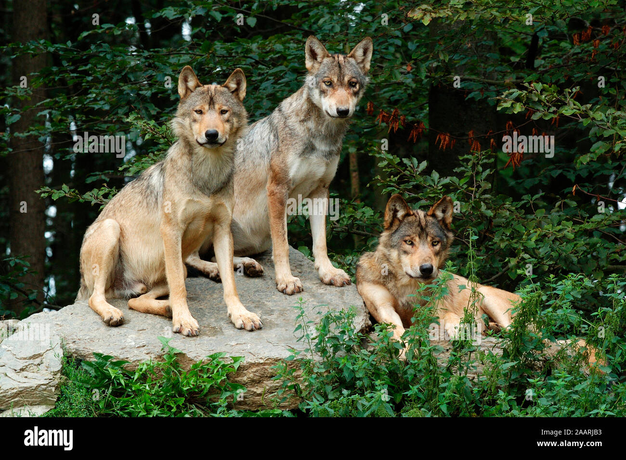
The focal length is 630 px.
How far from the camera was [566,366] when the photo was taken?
208 inches

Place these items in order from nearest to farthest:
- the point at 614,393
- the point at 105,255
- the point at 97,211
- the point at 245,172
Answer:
the point at 614,393 → the point at 105,255 → the point at 245,172 → the point at 97,211

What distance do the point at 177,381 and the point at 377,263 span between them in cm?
261

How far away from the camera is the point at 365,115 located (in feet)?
35.5

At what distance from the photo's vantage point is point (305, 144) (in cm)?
710

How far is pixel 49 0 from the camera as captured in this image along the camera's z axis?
52.5ft

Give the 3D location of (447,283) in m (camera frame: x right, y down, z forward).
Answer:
(1.46, 0.58, 6.83)

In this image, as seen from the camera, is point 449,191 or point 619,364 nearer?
point 619,364

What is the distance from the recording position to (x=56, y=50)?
9.29 m

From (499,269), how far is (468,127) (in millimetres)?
2789

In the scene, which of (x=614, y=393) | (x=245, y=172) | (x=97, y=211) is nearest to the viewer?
(x=614, y=393)

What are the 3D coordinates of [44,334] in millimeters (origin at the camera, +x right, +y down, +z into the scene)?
(-2459, 958, 5750)

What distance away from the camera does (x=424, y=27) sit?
10.4m

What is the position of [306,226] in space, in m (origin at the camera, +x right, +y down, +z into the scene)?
(-0.08, -0.04, 8.85)

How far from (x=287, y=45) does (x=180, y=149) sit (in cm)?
394

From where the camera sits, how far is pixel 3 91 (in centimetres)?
986

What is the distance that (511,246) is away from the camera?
7305mm

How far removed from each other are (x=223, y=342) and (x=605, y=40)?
6.66 meters

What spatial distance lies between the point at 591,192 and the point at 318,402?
592 cm

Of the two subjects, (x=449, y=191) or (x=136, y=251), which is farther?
(x=449, y=191)

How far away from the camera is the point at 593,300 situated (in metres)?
6.86

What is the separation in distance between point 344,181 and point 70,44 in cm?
942

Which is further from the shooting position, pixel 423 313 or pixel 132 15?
pixel 132 15
